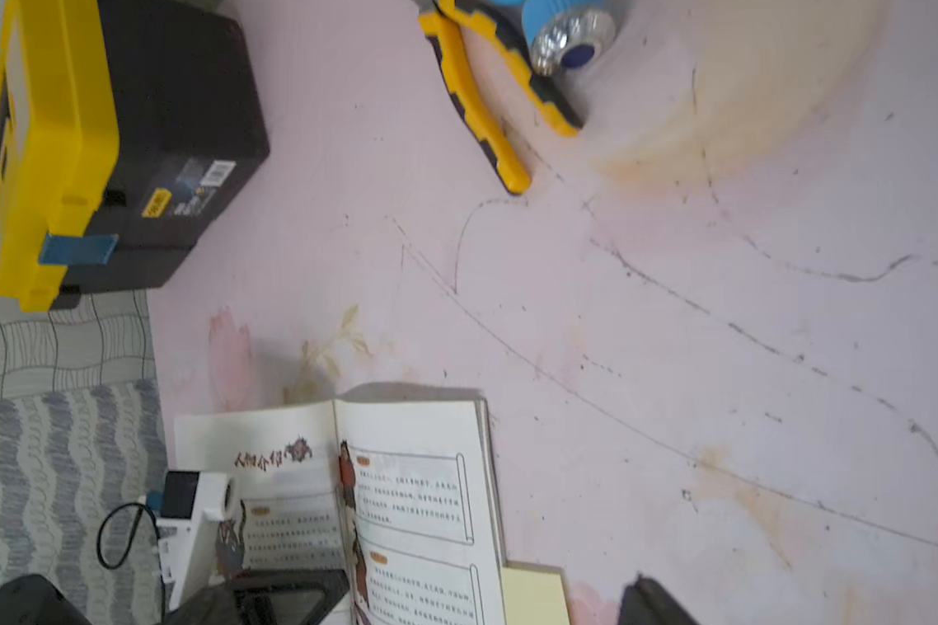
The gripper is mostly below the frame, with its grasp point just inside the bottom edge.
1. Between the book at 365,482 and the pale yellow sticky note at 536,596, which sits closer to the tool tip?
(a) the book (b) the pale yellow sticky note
b
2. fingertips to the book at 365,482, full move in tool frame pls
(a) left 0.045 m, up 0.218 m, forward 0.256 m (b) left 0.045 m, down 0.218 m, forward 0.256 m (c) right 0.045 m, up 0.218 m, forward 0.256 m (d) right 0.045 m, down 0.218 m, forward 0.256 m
b
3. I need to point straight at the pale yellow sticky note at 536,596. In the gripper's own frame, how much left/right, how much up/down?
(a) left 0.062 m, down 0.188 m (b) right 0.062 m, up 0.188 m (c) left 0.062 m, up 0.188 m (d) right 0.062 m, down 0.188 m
d
